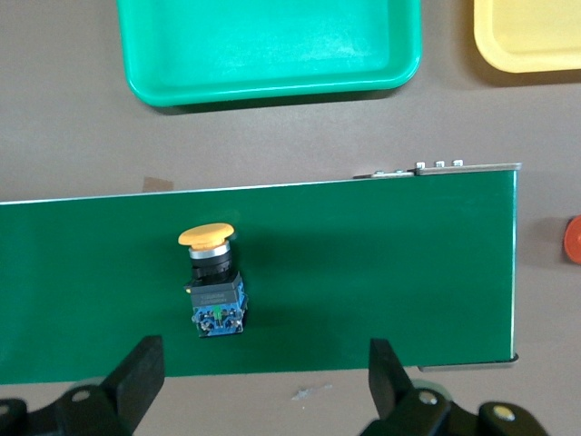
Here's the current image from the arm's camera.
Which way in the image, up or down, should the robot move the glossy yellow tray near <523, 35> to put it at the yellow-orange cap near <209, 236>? down
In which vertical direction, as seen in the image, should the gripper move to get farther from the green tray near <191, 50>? down
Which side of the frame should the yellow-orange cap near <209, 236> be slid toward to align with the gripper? right
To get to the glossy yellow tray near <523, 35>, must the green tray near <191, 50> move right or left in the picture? right
